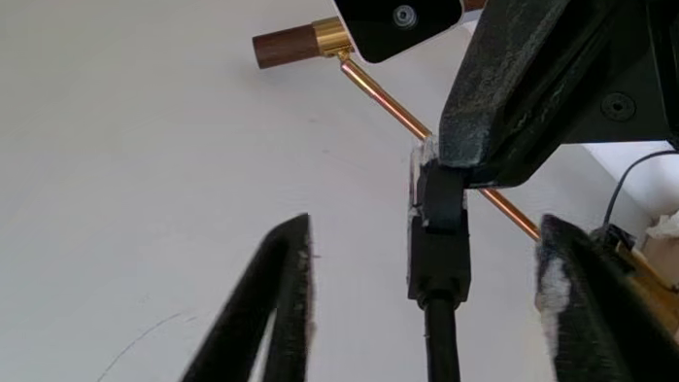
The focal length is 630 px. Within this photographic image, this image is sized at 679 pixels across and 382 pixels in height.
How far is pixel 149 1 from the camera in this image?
0.69m

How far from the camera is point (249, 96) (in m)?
0.68

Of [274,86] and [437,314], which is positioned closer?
[437,314]

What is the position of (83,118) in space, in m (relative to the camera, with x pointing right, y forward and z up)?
(-0.233, 0.596, 0.065)

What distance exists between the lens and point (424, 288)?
121 mm

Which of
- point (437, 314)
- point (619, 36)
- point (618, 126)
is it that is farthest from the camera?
point (618, 126)

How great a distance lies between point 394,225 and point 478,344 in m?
0.15

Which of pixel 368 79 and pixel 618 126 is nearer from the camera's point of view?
pixel 618 126

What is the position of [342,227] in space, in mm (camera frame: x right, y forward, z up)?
(4, 642, -38)

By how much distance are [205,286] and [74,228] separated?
11.8 centimetres

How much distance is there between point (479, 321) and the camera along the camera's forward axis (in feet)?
2.12

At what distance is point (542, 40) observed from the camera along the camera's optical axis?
0.444 feet

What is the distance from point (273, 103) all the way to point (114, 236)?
0.740ft

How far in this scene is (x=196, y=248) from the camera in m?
0.57

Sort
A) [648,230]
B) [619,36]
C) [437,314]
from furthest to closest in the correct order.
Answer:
[648,230]
[619,36]
[437,314]

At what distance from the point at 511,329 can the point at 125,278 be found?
15.39 inches

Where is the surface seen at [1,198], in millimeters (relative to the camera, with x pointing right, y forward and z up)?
(-277, 533, -7)

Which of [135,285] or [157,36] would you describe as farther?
[157,36]

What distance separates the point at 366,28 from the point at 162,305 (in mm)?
376

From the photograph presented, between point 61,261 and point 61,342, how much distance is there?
68 millimetres

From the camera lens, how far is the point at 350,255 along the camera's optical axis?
2.065ft

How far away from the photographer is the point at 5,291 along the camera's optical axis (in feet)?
1.63

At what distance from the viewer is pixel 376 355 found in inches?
23.11
